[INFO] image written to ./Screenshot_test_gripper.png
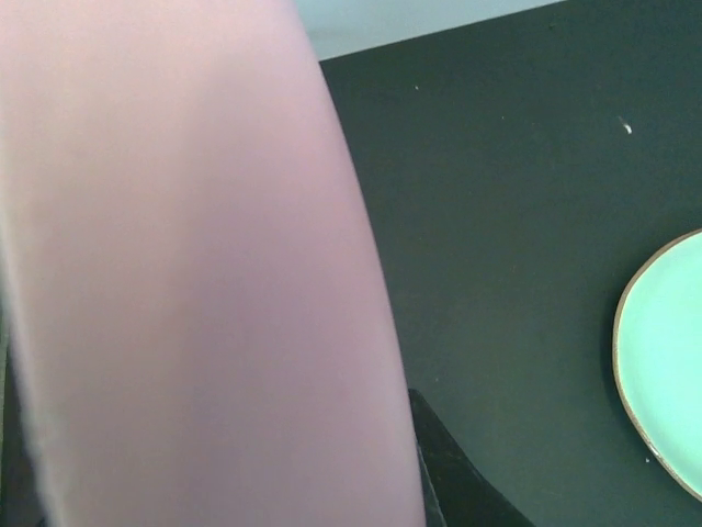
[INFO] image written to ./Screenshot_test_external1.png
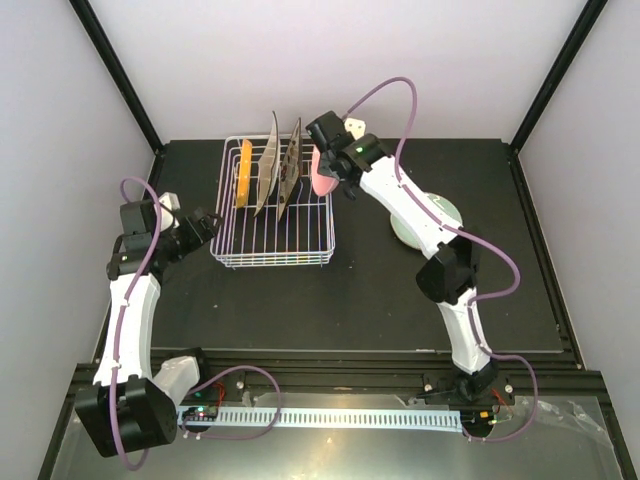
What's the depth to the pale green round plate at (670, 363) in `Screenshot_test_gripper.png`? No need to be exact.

That's 29 cm.

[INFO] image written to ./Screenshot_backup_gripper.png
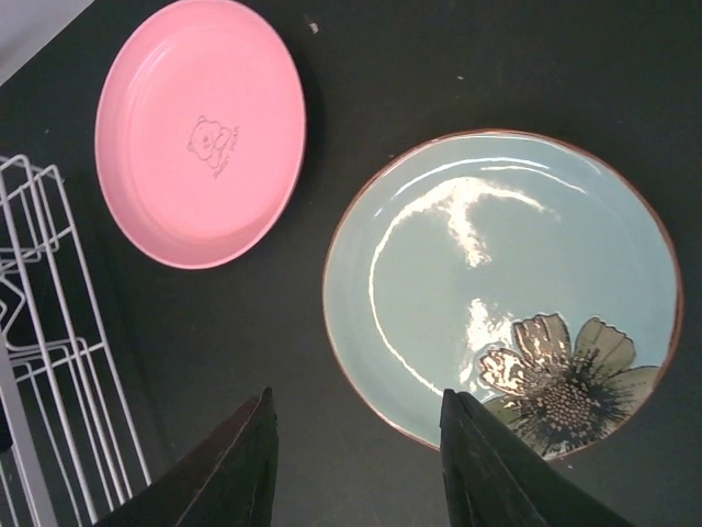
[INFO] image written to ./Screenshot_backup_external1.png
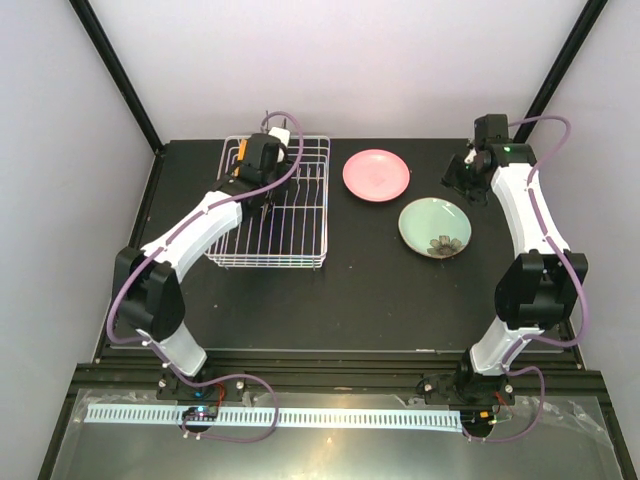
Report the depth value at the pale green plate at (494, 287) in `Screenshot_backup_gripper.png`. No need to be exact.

Looks like 26 cm.

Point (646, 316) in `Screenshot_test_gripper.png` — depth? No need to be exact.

Estimated at 29 cm.

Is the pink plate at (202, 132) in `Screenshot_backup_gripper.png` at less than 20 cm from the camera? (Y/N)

N

